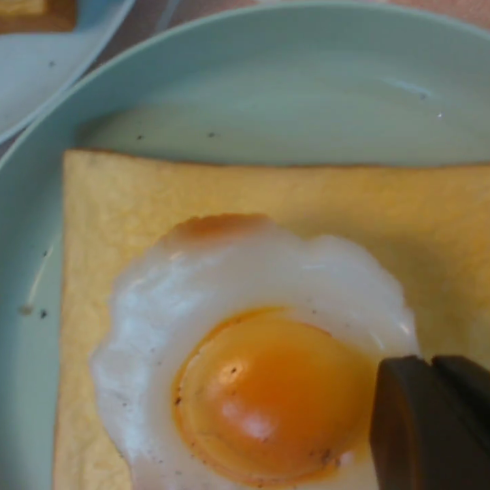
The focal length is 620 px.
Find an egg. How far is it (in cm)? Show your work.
Location: (263, 315)
Edge pixels: (93, 352), (417, 352)
Apparent size = 417 - 93 = 324 px
Real size ≈ 6.3 cm
Depth = focal length · real size / apparent size = 620 · 6.3 / 324 = 12.1 cm
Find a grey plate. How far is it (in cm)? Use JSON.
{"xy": [317, 82], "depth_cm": 17.0}
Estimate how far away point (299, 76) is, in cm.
17.0
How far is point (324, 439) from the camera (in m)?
0.112
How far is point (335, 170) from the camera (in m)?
0.154
